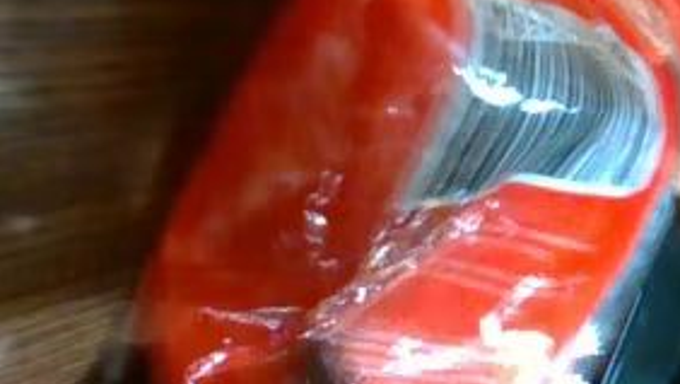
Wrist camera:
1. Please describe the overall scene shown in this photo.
A blurry close-up shows a shiny red item wrapped in clear, crinkled plastic, with a greyish striped area towards the upper right. A brown surface resembling wood is visible on the left, and there is a dark area at the lower right.
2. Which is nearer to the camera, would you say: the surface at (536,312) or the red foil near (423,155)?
the red foil near (423,155)
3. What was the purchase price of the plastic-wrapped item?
The photo cannot show that.
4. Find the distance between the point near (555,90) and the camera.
8.5 centimeters
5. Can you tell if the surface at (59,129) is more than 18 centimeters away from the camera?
nope
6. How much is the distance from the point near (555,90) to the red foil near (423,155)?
1.7 centimeters
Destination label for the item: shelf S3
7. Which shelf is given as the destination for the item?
Shelf S3.
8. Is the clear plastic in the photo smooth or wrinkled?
The clear plastic is visibly wrinkled.
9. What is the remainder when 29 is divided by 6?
The remainder is 5.
